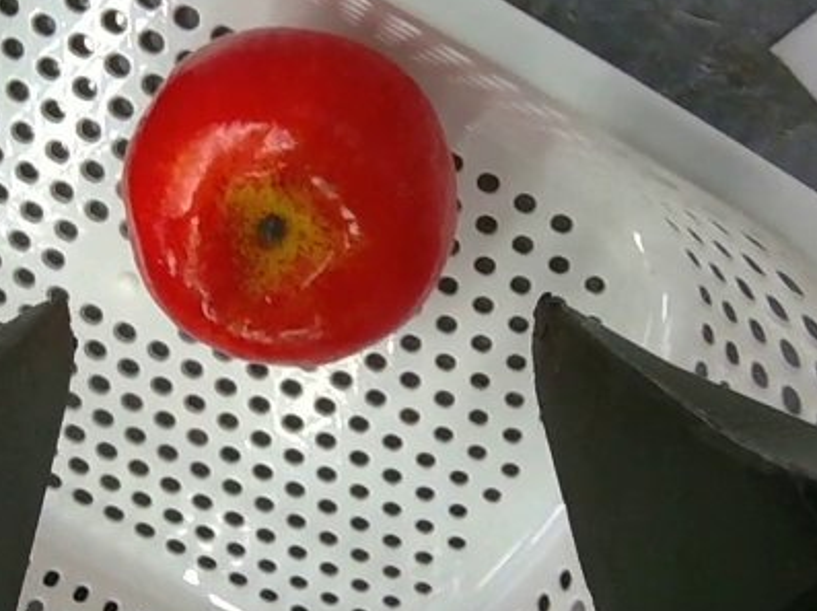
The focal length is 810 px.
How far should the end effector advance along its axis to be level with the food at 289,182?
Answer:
2.7 centimetres.
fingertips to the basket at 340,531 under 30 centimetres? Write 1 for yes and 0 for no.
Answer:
1
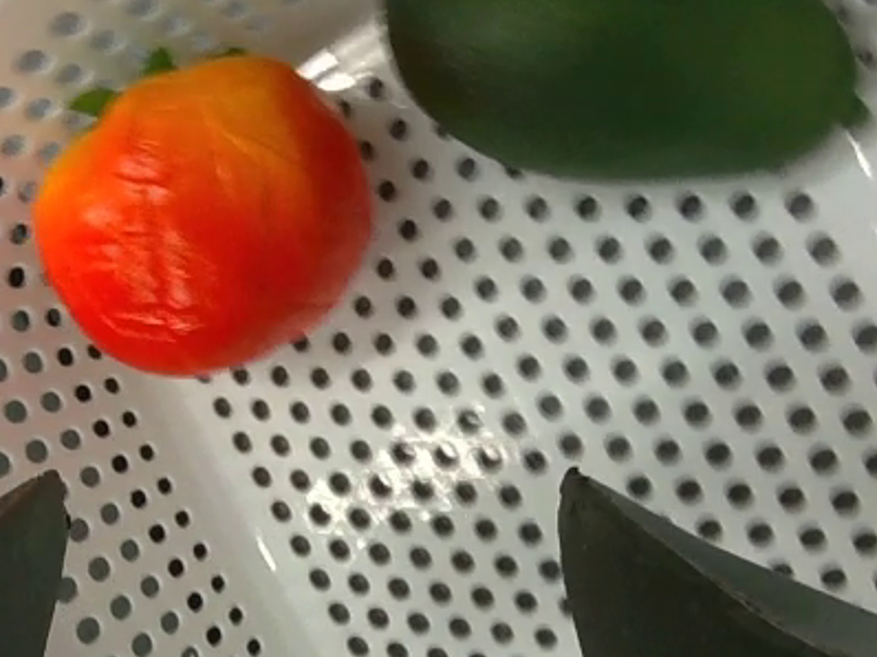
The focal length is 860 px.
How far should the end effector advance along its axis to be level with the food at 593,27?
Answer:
7.3 centimetres.
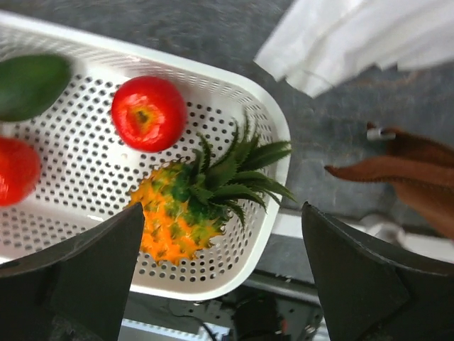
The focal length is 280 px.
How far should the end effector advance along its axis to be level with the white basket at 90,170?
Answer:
14.6 centimetres.
